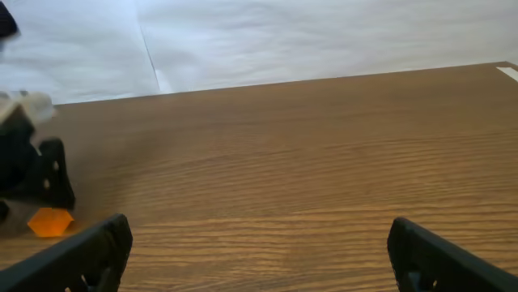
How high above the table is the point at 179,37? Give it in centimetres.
Its height is 12.5 cm.

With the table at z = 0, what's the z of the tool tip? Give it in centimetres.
The drop is 16.1 cm.

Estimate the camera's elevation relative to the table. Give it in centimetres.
The camera is at 24.3 cm.

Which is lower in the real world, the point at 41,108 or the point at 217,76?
The point at 217,76 is lower.

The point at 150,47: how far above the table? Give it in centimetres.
Its height is 11.0 cm.

